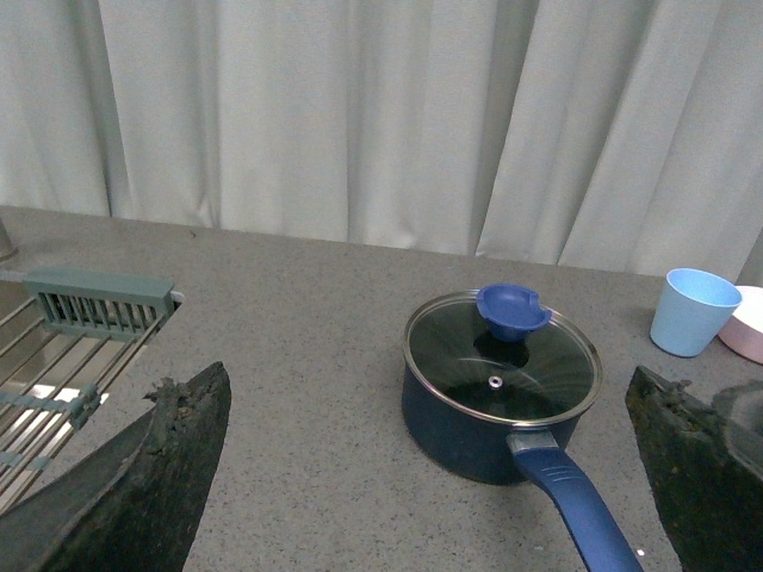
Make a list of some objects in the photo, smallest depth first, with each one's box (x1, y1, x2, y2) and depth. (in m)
light blue cup: [651, 268, 742, 358]; 0.509 m
white curtain: [0, 0, 763, 284]; 0.585 m
metal dish rack: [0, 268, 174, 514]; 0.614 m

